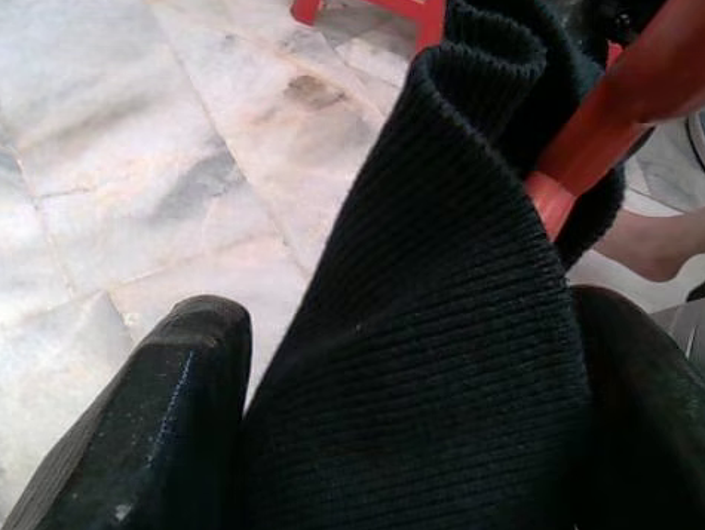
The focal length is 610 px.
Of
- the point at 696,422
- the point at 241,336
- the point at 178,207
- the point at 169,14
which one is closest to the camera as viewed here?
the point at 696,422

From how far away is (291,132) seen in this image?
3.597ft

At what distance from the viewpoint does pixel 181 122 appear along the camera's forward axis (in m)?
1.036

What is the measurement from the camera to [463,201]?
0.072m

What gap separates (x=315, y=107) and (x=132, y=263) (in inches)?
18.92

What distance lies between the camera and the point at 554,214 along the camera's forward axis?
2.91 inches

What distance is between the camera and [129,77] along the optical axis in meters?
1.060

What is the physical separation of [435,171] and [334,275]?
0.022 meters

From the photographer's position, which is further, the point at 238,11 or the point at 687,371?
the point at 238,11

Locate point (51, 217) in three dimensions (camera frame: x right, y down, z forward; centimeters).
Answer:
(-44.4, -7.0, 87.5)

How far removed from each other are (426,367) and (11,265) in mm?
892

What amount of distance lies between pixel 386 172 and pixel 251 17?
4.187 feet

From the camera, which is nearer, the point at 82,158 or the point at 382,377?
the point at 382,377

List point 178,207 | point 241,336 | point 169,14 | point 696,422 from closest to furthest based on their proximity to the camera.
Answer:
point 696,422 < point 241,336 < point 178,207 < point 169,14

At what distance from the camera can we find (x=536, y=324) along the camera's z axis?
0.230 feet

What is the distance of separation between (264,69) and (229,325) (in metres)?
1.156

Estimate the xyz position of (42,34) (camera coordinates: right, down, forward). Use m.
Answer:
(-0.550, -0.408, 1.063)

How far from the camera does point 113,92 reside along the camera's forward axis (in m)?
1.031

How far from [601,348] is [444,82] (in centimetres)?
4.0

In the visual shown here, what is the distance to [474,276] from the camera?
0.071 m

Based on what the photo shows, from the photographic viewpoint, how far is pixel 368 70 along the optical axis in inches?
49.36

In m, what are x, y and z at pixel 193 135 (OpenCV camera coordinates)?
(-0.273, -0.222, 1.029)

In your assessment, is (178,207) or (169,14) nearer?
(178,207)
